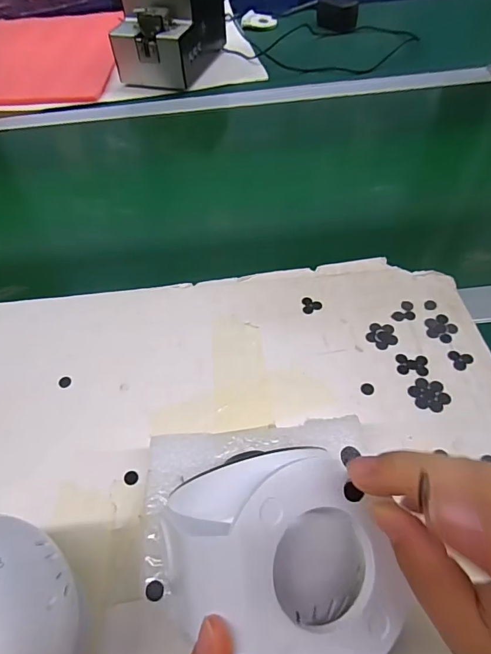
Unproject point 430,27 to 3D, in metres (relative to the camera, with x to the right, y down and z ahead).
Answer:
(0.402, -0.658, 0.947)

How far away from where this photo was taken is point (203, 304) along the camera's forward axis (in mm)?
402

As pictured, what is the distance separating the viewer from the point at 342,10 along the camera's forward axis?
79.7 cm

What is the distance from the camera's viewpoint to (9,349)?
37.2 cm

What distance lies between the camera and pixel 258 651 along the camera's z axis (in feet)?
0.524

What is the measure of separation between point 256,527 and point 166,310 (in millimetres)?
264

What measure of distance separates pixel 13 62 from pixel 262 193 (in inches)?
26.84

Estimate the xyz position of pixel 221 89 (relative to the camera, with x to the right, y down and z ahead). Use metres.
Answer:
(-0.043, -0.399, 0.697)

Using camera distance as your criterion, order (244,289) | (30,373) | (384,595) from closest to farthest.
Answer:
(384,595) → (30,373) → (244,289)

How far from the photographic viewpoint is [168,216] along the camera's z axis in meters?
1.234

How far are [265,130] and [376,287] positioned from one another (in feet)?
2.986

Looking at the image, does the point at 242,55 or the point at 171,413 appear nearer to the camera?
the point at 171,413

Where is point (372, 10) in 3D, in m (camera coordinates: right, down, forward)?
(0.293, -0.738, 0.992)

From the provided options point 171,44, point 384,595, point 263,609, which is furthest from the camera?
point 171,44

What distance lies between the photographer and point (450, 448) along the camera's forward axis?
32.1 cm

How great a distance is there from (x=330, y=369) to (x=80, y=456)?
215mm

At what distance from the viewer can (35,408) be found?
343mm

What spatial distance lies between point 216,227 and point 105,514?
106.1cm

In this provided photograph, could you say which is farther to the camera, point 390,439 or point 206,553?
point 390,439

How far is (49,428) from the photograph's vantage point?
0.333m

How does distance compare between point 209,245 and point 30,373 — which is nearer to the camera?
point 30,373

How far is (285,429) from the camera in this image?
292 millimetres

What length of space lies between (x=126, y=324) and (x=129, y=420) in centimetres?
10.0
